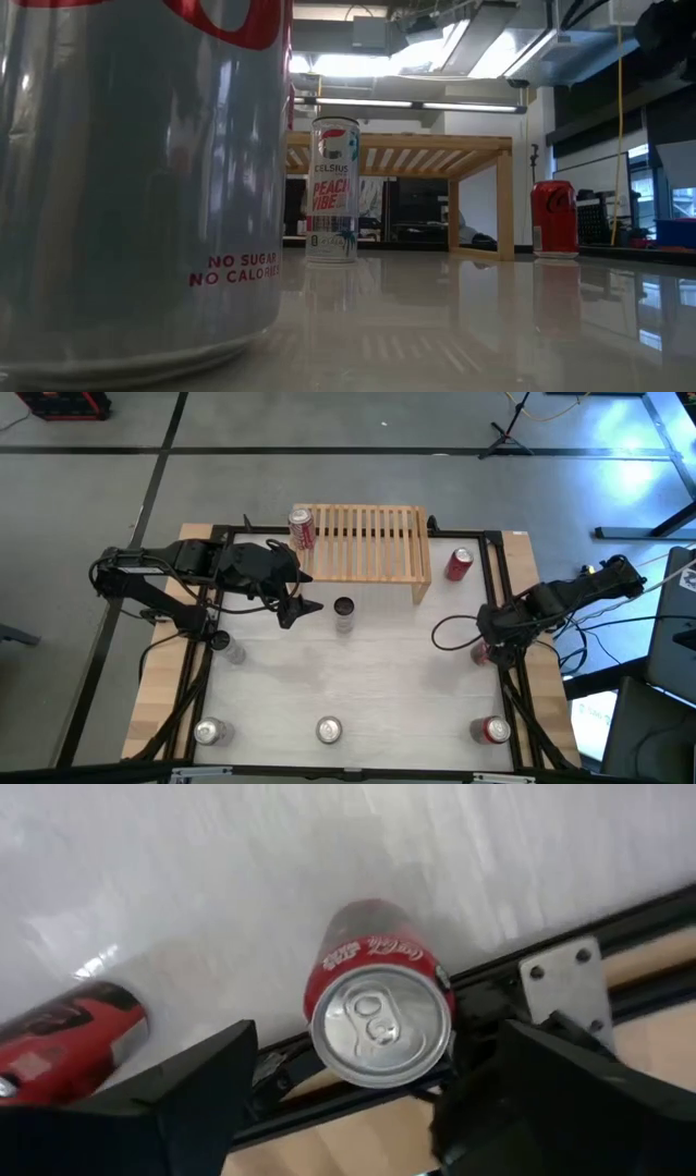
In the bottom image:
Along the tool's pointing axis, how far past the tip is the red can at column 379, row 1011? roughly 28 millimetres
